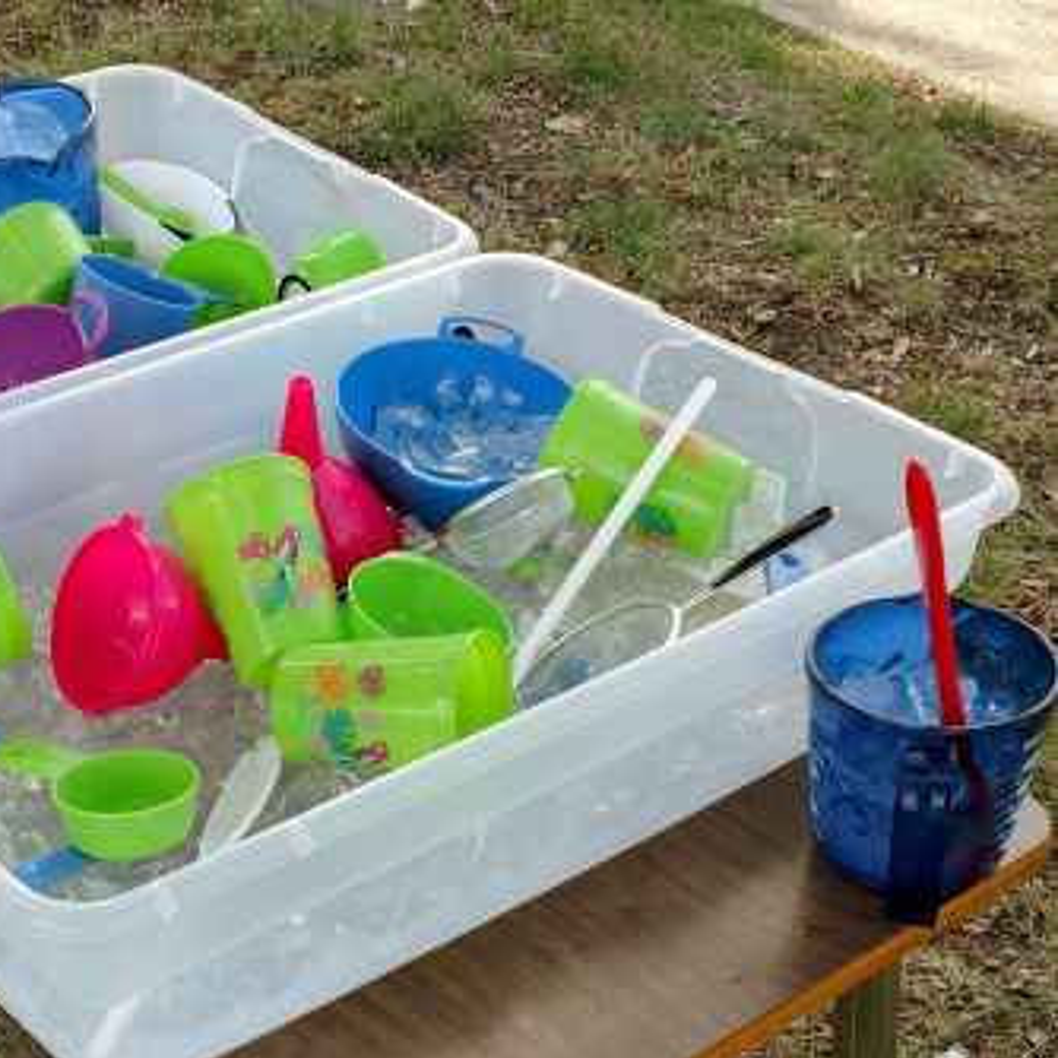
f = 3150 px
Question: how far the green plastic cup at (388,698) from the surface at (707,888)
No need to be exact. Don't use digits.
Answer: twenty centimetres

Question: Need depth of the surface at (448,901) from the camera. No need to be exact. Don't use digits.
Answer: one hundred fifty-eight centimetres

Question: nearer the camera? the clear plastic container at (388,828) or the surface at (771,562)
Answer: the clear plastic container at (388,828)

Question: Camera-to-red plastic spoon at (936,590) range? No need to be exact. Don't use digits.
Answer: one hundred fifty-four centimetres

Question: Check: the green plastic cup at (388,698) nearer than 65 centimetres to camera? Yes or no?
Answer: no

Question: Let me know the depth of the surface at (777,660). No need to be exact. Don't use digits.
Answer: one hundred sixty-six centimetres

